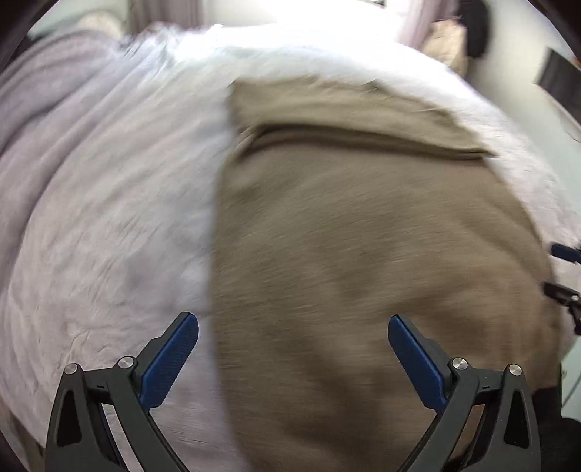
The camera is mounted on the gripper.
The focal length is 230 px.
If you measured from the camera, how much farther would the point at x=215, y=220 be than the point at x=376, y=433?
=> About 6.3 centimetres.
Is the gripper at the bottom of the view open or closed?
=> It is open.
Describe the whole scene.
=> A large piece of brown fabric is spread out on a pale, embossed plush cover, with its far end folded over. Two black gripper fingers with blue pads reach in from the bottom of the view, and part of another black device shows at the right edge.
Checking: how far is the point at x=392, y=170 from my camera right now?
=> About 20.0 centimetres.
Looking at this photo, what's the depth of the point at x=453, y=173?
=> About 21.4 centimetres.
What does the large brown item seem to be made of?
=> It seems to be made of soft fabric.
Need depth of the brown knitted sweater @ x=363, y=236 from the camera.
=> About 15.1 centimetres.
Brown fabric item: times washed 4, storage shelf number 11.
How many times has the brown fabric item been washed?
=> The brown fabric item has been washed 4 times.
